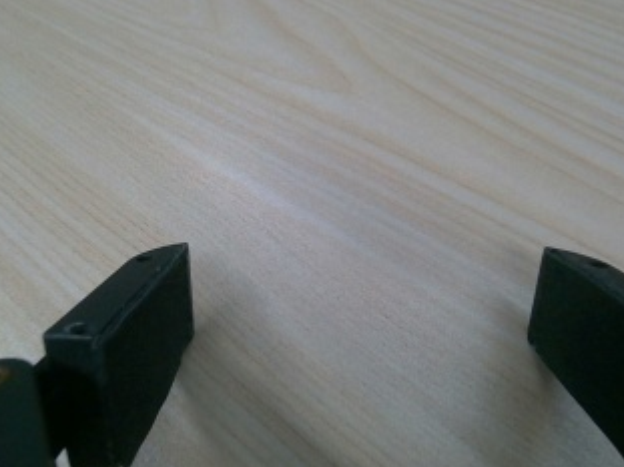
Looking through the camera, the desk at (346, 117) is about 13.7 centimetres away.
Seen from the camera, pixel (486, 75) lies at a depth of 14.6 centimetres.
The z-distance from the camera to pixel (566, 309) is 7.6 centimetres.
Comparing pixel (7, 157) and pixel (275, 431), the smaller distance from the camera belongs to pixel (275, 431).
